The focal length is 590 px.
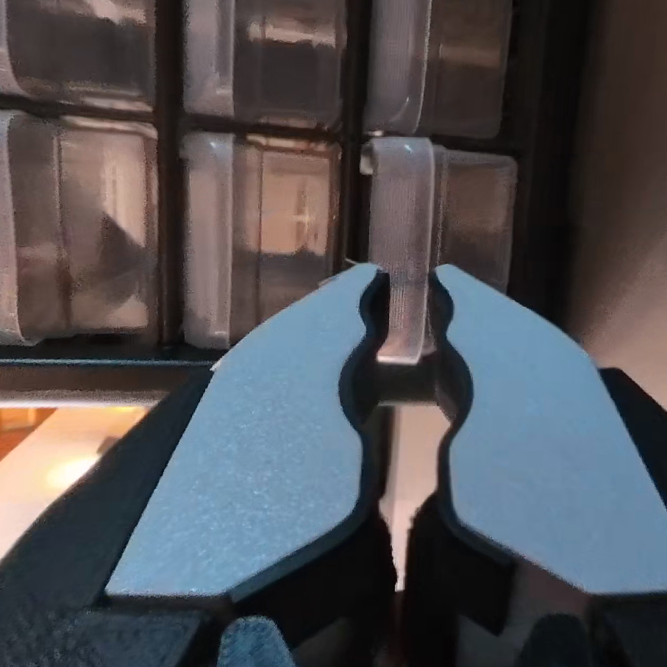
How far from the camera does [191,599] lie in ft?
0.218

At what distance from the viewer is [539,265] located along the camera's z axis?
16.3cm

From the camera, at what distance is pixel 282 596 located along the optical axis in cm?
6.9

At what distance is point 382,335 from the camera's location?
0.124 meters

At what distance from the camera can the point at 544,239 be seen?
0.161 metres

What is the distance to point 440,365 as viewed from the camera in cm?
10.4

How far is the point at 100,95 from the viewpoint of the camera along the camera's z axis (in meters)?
0.154
